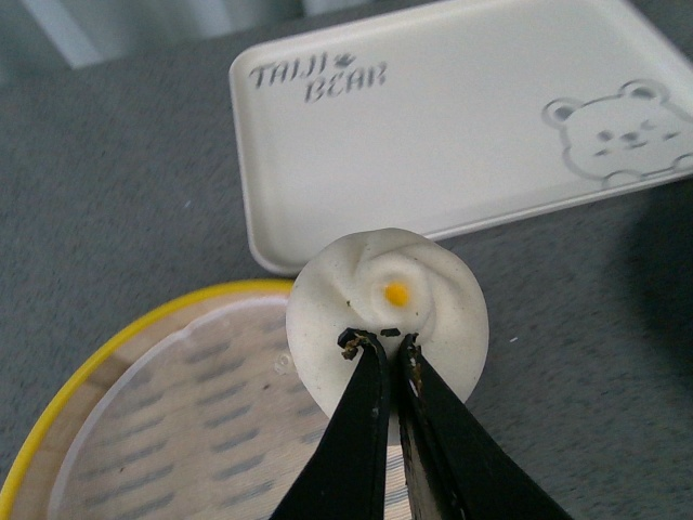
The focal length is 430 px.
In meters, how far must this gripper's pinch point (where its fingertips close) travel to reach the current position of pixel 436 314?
0.017

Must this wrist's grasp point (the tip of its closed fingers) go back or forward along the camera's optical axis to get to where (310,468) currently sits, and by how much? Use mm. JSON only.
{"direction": "back", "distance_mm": 39}

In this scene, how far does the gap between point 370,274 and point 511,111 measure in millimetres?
327

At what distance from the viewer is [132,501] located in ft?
0.738

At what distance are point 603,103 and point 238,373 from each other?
1.179ft

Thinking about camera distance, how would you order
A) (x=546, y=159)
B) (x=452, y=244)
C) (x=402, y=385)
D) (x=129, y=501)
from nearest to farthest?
(x=402, y=385) → (x=129, y=501) → (x=452, y=244) → (x=546, y=159)

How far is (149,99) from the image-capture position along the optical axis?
1.445 ft

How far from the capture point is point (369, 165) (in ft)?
1.161

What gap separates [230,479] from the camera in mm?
226

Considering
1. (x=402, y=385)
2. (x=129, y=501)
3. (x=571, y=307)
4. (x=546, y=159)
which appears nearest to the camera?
(x=402, y=385)

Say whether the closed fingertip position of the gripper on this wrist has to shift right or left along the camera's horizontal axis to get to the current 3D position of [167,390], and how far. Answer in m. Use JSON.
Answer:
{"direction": "left", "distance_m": 0.113}

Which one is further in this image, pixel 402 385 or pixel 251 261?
pixel 251 261

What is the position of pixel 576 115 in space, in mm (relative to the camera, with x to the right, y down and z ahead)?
(192, -126, 357)

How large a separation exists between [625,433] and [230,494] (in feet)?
0.718

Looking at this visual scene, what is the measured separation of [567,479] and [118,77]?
1.786 ft

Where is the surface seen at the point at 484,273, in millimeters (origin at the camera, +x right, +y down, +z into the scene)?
(95, 5, 296)

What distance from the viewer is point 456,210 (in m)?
0.323

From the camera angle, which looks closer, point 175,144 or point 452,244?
point 452,244

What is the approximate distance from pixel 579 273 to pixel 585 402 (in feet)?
0.280

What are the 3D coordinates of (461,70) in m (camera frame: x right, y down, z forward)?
(0.109, -0.183, 0.403)

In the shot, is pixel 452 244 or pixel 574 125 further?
pixel 574 125

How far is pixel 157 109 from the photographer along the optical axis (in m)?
0.429

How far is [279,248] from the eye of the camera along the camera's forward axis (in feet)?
1.052

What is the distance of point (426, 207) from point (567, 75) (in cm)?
19.6

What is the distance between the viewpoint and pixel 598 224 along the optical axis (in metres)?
0.304

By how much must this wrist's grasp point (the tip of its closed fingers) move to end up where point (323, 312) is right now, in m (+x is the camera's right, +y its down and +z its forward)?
(-0.014, -0.010, 0.004)

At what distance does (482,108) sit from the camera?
37.4 cm
